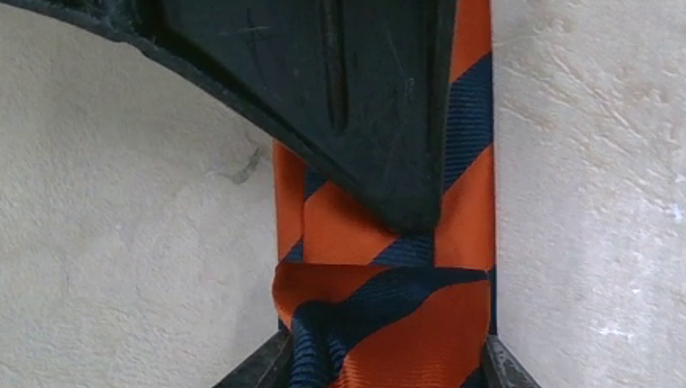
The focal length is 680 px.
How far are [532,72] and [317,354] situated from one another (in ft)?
0.348

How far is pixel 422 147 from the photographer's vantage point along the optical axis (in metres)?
0.145

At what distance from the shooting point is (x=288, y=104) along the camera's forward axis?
0.141m

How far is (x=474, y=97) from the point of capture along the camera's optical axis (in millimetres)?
178

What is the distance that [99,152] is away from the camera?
18.8 cm

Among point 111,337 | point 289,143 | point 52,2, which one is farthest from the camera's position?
point 111,337

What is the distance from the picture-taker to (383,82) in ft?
0.448

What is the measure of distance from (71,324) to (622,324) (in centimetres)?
14.3

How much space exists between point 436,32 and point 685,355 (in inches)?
4.41

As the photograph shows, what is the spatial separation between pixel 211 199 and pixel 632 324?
0.117 meters

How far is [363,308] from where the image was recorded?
0.477 feet

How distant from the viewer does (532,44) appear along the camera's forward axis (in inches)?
7.56

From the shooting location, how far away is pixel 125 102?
0.191 m

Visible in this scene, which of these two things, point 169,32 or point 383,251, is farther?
point 383,251

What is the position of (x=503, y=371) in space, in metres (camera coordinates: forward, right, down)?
(0.114, 0.028, 0.031)

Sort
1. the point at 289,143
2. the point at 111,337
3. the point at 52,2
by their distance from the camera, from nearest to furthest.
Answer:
the point at 52,2
the point at 289,143
the point at 111,337

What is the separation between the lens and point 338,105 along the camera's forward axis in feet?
0.459

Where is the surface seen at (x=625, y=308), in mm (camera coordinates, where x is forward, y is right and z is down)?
(172, 76, 31)

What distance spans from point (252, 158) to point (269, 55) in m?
0.055

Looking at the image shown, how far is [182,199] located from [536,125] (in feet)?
0.323

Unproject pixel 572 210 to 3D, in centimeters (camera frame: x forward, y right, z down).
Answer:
(17.9, 6.3, 0.4)

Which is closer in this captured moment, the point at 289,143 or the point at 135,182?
the point at 289,143

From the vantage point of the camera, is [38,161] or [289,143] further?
[38,161]
